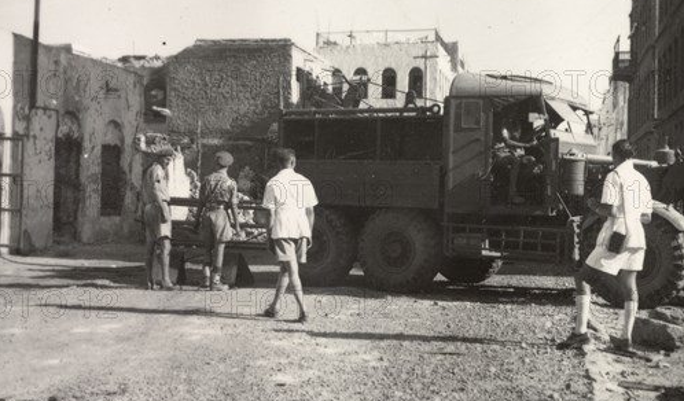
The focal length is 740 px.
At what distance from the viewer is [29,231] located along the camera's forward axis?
1484 centimetres

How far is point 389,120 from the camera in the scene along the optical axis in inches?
420

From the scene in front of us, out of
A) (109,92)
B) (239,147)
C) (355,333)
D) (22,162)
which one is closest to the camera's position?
(355,333)

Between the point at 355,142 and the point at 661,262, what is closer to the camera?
the point at 661,262

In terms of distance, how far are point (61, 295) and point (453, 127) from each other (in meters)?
5.42

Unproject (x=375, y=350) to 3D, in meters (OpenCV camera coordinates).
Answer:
(0.28, 1.27, 6.28)

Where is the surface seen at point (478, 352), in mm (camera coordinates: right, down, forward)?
(1164, 1293, 6312)

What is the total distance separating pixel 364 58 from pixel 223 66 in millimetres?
10720

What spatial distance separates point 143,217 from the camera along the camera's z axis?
32.5 ft

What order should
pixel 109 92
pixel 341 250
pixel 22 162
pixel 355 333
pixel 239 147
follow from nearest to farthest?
1. pixel 355 333
2. pixel 341 250
3. pixel 22 162
4. pixel 109 92
5. pixel 239 147

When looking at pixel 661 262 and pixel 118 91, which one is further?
pixel 118 91

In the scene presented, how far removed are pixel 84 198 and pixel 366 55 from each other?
25742 millimetres

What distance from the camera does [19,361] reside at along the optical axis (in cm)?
579

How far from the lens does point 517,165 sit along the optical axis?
953 cm

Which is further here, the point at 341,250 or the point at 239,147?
the point at 239,147

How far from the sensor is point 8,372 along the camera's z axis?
17.9 ft

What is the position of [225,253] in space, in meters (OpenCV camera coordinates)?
(-1.64, 0.74, 10.43)

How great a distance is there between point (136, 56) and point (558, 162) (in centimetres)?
3113

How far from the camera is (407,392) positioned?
5.04 metres

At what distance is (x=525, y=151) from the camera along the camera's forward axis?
9.98 meters

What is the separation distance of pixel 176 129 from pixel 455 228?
24556 mm

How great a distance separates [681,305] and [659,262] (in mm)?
1009

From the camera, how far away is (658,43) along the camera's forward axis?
34.2 m
